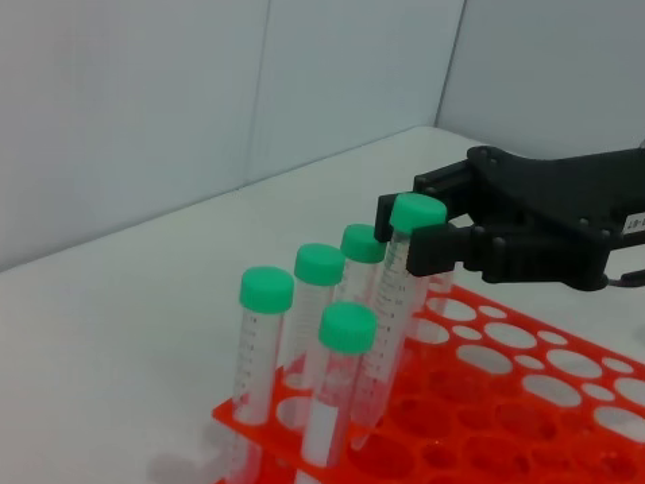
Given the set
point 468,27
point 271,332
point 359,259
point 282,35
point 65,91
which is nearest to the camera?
point 271,332

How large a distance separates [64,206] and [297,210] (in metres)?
0.213

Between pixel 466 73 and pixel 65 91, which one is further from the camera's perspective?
pixel 466 73

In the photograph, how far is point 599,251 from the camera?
32.4 cm

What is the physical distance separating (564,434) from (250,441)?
0.475 feet

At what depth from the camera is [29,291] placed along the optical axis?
1.636ft

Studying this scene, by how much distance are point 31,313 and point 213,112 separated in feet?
0.778

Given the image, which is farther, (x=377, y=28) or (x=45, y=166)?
(x=377, y=28)

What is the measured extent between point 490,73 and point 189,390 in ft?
2.214

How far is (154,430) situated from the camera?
40.0 centimetres

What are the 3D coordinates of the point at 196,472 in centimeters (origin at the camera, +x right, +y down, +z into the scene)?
(-5.8, 10.7, 37.8)

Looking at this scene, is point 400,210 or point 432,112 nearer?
point 400,210

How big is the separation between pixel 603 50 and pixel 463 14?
168 millimetres

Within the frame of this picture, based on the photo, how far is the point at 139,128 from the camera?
0.580m

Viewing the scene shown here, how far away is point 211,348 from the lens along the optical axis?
477 millimetres

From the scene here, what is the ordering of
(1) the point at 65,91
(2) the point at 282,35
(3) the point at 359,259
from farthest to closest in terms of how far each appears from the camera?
1. (2) the point at 282,35
2. (1) the point at 65,91
3. (3) the point at 359,259

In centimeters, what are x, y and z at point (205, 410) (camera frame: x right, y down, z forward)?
(-6.0, 8.7, 42.2)

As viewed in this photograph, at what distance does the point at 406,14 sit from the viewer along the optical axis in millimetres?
869

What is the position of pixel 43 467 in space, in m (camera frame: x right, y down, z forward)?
(-0.124, 0.101, 0.364)

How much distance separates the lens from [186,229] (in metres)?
0.621

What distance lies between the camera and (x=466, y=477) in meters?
0.330

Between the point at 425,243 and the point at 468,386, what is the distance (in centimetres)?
10.3

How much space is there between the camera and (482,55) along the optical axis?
0.987m
